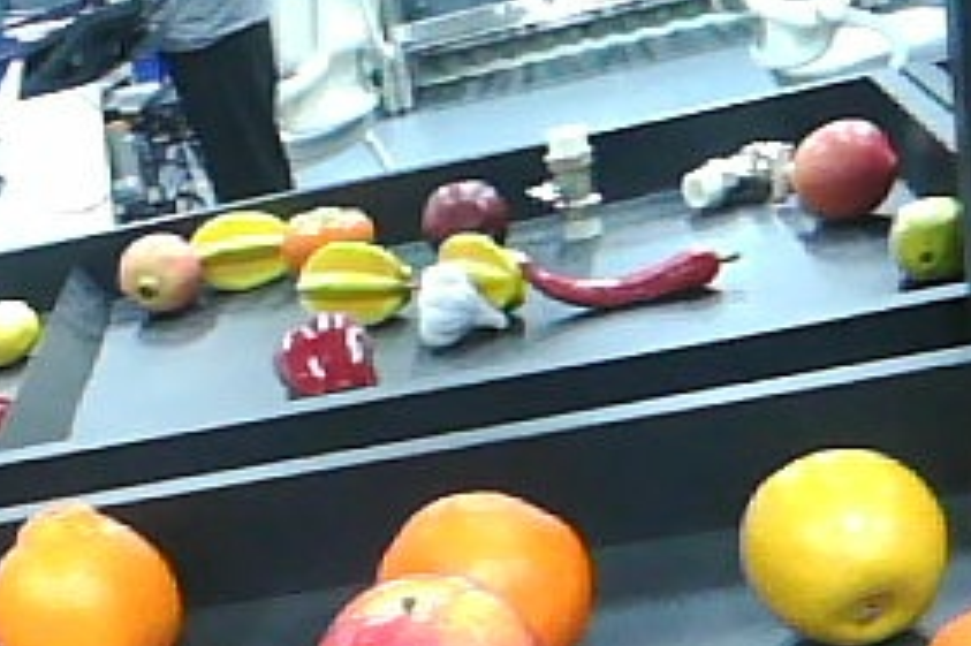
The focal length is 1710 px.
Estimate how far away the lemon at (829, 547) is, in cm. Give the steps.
True span ≈ 8.2 cm
Edge pixels: (741, 547), (945, 547)
Span in the image = 945 - 741 = 204 px
Distance from the camera = focal length * true span / span in the image = 1710 * 8.2 / 204 = 68.7 cm
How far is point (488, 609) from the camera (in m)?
0.667
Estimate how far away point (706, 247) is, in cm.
141.0
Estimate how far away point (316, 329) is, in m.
1.192
